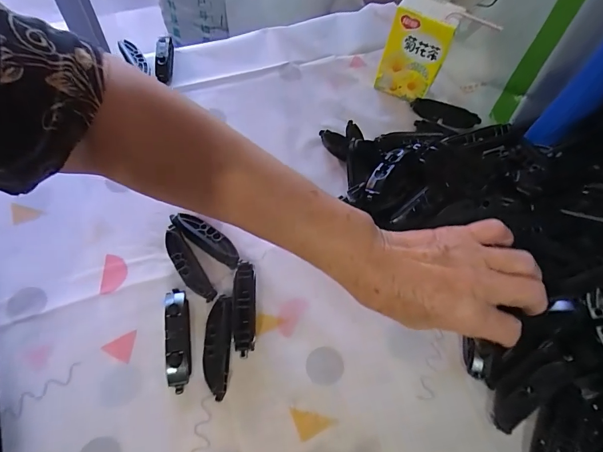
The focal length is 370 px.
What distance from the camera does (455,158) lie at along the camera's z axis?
1.209 feet

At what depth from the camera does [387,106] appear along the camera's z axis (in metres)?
0.464

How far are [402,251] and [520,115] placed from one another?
0.298 metres

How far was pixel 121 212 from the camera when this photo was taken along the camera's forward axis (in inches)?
14.31

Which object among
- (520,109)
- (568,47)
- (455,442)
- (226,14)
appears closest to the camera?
(455,442)

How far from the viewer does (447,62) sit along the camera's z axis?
0.465 metres

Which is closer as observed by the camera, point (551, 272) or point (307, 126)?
point (551, 272)

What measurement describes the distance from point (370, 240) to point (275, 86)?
10.93 inches

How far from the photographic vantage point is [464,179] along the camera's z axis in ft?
1.161

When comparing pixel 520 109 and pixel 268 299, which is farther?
pixel 520 109

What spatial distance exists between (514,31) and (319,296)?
36.4 centimetres

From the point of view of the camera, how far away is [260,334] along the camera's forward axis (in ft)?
1.062

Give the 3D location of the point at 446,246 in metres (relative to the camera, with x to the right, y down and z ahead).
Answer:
(0.104, 0.015, 0.268)

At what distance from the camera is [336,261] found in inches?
10.49

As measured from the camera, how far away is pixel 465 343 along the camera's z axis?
1.085 ft

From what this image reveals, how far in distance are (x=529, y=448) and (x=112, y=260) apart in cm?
38.2

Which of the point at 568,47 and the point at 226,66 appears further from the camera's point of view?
the point at 226,66

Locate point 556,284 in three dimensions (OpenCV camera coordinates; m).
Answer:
(0.204, 0.047, 0.299)

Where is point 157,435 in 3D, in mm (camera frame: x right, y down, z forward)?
(-108, 158, 281)

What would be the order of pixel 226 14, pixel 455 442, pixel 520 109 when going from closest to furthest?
pixel 455 442 → pixel 520 109 → pixel 226 14

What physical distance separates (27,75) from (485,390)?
1.271 ft

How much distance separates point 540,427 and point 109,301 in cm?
36.8

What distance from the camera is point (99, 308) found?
0.319 m
